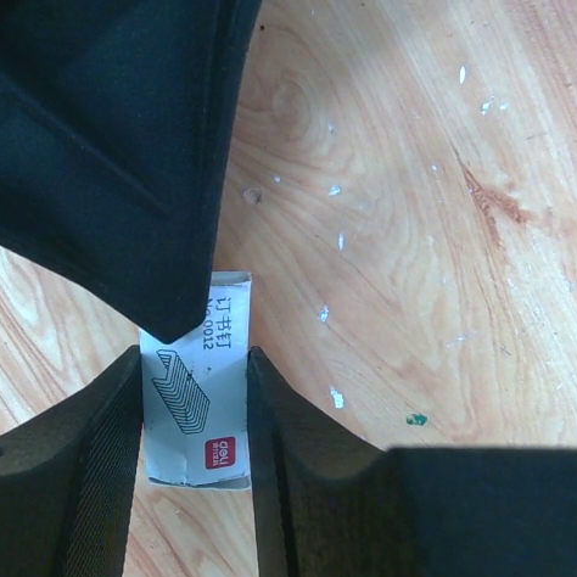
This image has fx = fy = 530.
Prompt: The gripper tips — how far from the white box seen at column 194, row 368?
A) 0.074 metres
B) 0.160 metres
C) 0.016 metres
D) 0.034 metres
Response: C

